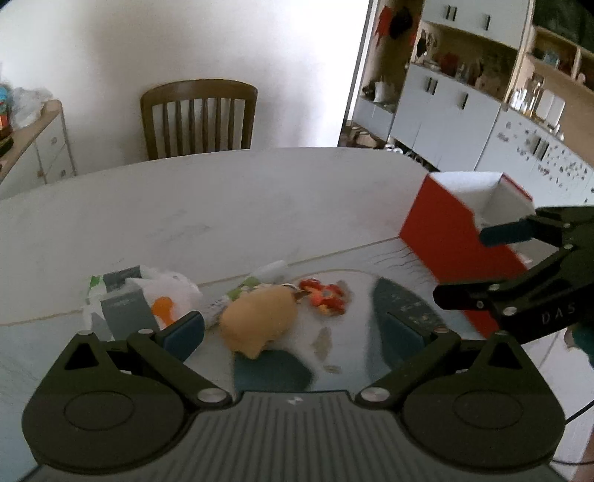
<question>The wooden chair at [199, 117] — depth, in metres?</question>
<answer>1.003 m.</answer>
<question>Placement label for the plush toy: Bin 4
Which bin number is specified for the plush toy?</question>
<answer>Bin 4</answer>
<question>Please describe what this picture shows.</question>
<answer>The picture shows a robotic gripper facing a pale table that holds several small items and an open box, with a chair and cabinets in the background.</answer>
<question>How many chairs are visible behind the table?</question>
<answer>One chair is visible behind the table.</answer>
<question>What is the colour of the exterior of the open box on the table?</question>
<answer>The exterior of the open box is red.</answer>
